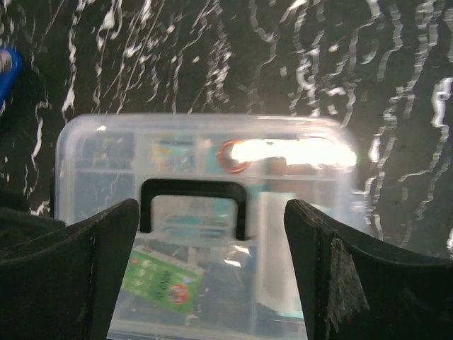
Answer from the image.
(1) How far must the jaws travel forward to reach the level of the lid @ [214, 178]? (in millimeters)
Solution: 37 mm
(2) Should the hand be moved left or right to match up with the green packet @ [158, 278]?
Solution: left
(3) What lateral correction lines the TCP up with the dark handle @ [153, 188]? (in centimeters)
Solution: left 4.4 cm
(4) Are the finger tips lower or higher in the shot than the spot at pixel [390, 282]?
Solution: higher
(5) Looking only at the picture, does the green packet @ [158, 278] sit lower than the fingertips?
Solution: yes
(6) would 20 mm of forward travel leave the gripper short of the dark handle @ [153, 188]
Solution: yes
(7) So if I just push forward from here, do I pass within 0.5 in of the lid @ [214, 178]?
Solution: no
